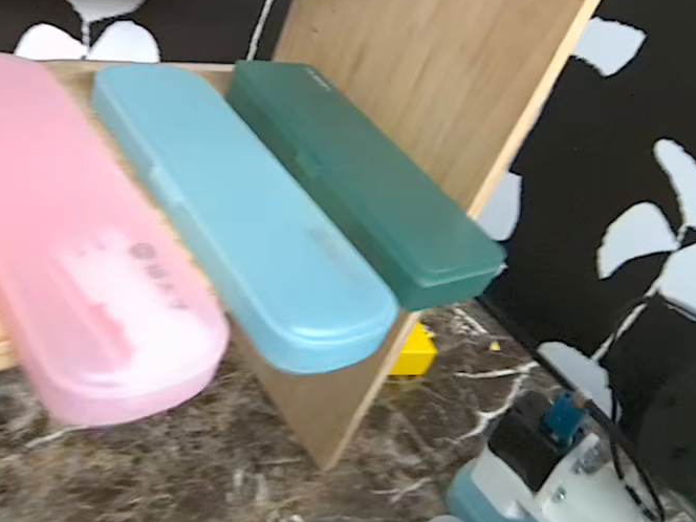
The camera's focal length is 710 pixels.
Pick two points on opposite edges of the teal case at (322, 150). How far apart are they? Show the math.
True size ≈ 19.9 cm
Opposite edges: (236, 65), (471, 296)
Size in the image = sqrt((471 - 236)^2 + (296 - 65)^2) = 330 px
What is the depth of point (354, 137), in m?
0.429
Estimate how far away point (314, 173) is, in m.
0.390
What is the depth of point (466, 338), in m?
0.734
